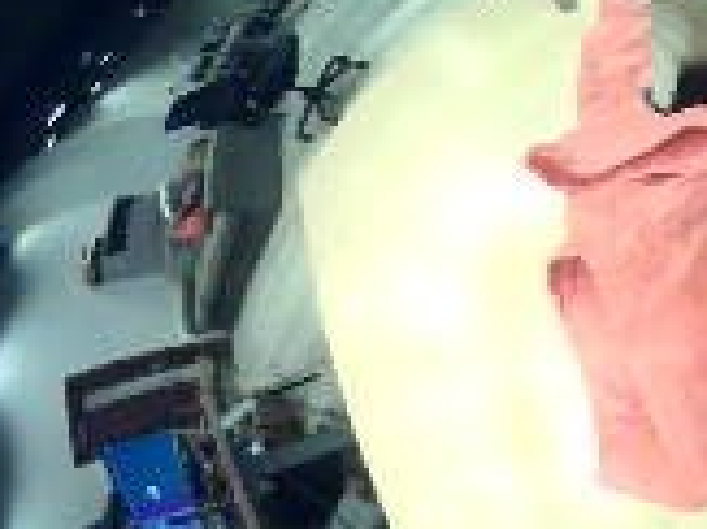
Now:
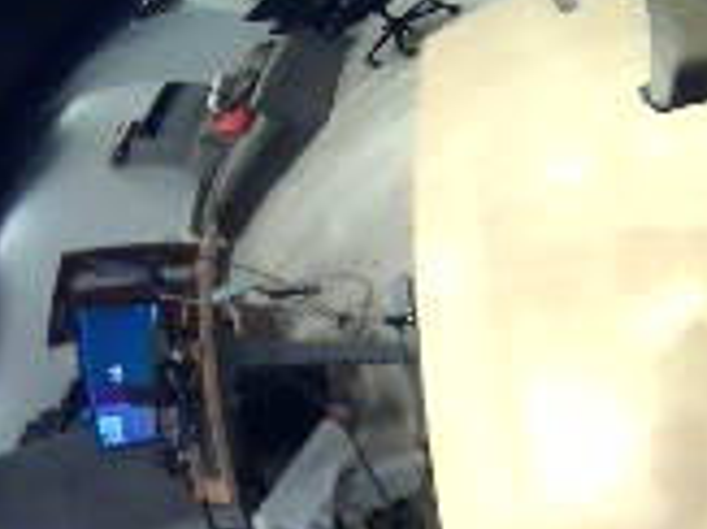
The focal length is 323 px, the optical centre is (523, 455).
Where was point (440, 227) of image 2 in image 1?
[358, 399]
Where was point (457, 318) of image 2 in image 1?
[391, 475]
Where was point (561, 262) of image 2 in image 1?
[440, 435]
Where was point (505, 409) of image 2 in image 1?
out of view
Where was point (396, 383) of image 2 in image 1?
hidden
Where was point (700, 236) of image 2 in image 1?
[528, 404]
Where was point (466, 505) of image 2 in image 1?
out of view
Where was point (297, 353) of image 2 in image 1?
[308, 449]
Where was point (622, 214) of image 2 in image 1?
[468, 391]
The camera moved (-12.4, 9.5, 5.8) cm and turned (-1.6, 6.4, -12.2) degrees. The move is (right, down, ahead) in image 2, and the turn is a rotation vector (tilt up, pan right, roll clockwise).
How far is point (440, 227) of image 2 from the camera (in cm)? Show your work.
Match in image 1: (358, 399)
Lens distortion: too large to triangulate
Depth ≈ 24.9 cm
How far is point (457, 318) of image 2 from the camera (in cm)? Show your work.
Match in image 1: (391, 475)
Lens distortion: too large to triangulate
Depth ≈ 26.0 cm
